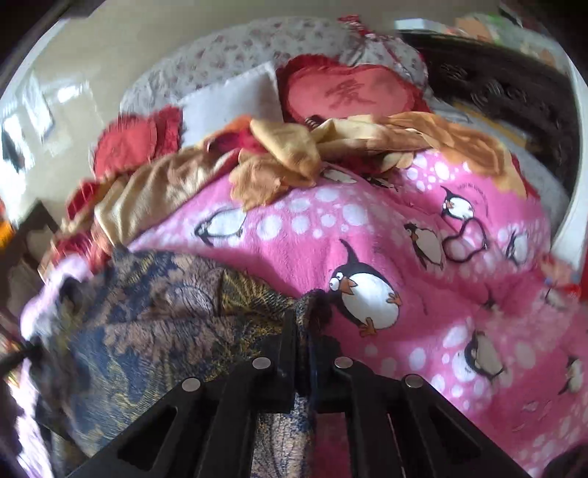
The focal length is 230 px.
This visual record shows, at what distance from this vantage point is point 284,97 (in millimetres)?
513

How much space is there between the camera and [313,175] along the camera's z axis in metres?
0.187

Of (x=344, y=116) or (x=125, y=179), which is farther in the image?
(x=344, y=116)

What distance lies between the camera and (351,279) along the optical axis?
5.09 inches

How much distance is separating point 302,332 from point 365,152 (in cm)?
24.5

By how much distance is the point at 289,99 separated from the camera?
0.513 meters

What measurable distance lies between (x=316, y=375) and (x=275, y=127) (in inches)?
9.69

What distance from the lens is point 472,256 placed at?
18.1 centimetres

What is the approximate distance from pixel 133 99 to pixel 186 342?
2.806 ft

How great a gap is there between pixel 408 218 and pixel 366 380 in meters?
0.176

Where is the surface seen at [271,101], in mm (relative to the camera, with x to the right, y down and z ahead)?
(-67, -424, 491)

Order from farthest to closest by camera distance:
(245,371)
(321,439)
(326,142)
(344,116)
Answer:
(344,116)
(326,142)
(321,439)
(245,371)

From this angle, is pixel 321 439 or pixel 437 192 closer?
pixel 321 439

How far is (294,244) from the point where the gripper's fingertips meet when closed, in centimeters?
5.0

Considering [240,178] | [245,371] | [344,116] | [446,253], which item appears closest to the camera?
[245,371]

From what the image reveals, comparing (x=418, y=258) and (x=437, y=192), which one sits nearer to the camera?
(x=418, y=258)

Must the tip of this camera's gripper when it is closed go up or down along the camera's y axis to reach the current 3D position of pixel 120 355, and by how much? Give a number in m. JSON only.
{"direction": "down", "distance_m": 0.024}

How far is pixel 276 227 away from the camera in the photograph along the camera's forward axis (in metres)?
0.156

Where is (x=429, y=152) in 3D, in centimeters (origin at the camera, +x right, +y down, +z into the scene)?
(17.3, -14.2, 23.2)

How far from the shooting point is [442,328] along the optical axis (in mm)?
114

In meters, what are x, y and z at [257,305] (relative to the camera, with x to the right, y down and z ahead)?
(-0.021, 0.024, 0.122)

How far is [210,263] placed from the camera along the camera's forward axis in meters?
0.132

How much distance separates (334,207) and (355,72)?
23.31 inches

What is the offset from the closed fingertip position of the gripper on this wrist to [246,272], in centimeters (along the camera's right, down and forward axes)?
(-3.1, -3.0, 0.6)

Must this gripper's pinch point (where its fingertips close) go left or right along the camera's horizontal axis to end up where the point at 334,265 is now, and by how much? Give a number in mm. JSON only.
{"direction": "right", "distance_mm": 22}

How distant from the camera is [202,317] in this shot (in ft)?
0.380

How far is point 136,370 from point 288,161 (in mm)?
206
